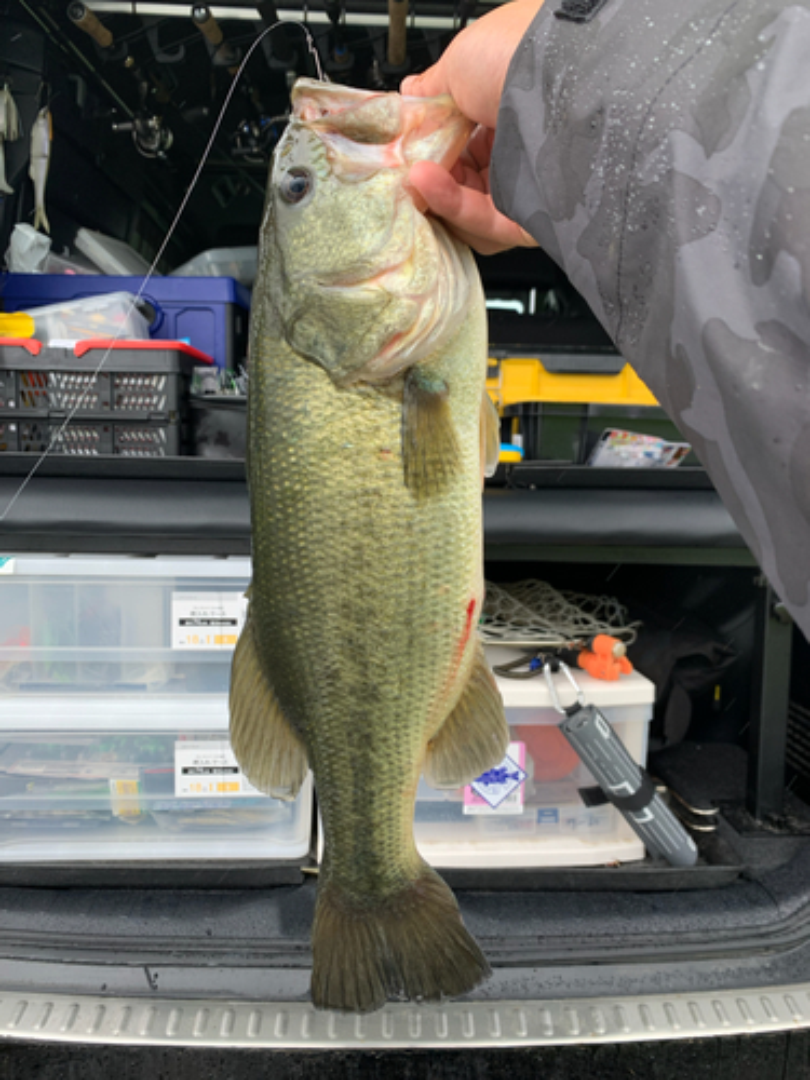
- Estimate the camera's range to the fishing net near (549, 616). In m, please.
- 0.998 metres
